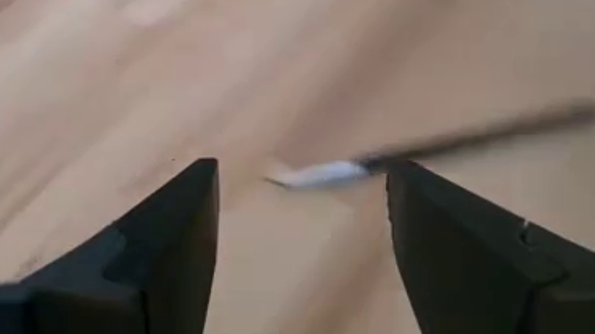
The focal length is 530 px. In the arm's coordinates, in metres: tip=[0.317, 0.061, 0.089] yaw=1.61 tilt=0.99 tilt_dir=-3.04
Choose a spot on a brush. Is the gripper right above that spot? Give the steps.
Brush: at (574, 114)
Going straight down, the gripper lands at: (314, 313)
Offset right in the image ~ 0.114 m
Offset up in the image ~ 0.075 m
Image right, in the arm's axes = (cos(yaw), sin(yaw)) = (cos(1.61), sin(1.61)) = (-0.039, 0.999)
Image up, in the arm's axes = (-sin(yaw), cos(yaw)) = (-0.999, -0.039)
Move = offset right * image right + offset up * image up = 0.114 * (-0.039, 0.999) + 0.075 * (-0.999, -0.039) = (-0.079, 0.111) m
Goal = tip + move = (0.317, 0.061) + (-0.079, 0.111) = (0.238, 0.172) m
Length of the move = sqrt((-0.079)**2 + 0.111**2) = 0.136 m
Lined up (within 0.02 m)? 0.136 >= 0.02, so no
